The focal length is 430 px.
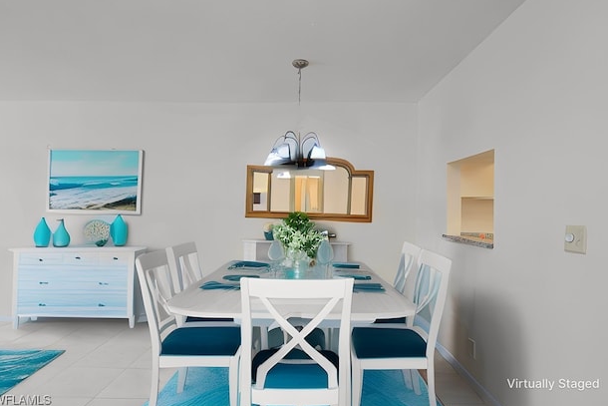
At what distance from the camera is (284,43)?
2868 mm

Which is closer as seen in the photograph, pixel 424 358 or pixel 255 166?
pixel 424 358

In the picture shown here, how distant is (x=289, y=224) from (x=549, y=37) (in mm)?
1718

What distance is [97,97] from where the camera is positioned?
172 inches

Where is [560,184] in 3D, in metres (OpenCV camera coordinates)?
(1.15, -0.09, 1.92)

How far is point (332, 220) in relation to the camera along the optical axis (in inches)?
175

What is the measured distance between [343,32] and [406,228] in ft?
7.69

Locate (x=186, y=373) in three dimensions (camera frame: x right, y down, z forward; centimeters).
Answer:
(-80, 116, 292)

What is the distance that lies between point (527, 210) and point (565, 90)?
617 millimetres

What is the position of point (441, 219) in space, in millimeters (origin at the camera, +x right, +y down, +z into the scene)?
(1156, 142, 3604)

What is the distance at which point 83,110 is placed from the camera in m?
4.55

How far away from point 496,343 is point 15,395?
9.90 feet

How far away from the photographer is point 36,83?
3.91 metres

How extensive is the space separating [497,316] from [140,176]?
3.62m

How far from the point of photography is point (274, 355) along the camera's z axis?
6.12 ft

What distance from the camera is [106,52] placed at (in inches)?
121

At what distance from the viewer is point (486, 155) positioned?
9.35ft

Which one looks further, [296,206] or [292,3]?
[296,206]

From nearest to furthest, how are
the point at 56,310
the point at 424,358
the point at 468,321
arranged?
the point at 424,358 < the point at 468,321 < the point at 56,310

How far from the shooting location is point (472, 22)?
2.50 m

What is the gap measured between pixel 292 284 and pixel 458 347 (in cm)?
203

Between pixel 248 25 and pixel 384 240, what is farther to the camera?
pixel 384 240

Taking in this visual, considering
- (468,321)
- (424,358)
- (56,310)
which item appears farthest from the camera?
(56,310)
